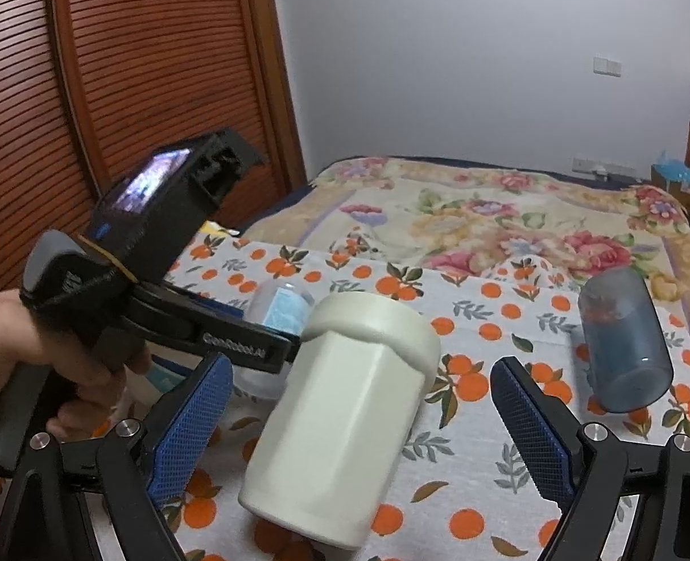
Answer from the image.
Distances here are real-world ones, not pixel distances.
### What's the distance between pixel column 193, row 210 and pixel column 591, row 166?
215.1cm

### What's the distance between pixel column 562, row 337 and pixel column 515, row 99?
181.8cm

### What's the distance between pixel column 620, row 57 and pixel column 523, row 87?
62.3cm

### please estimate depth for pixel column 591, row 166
157.3cm

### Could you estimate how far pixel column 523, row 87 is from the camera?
149.2cm

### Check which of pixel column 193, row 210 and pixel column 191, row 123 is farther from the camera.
pixel column 191, row 123

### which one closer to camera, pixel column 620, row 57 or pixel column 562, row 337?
pixel column 562, row 337

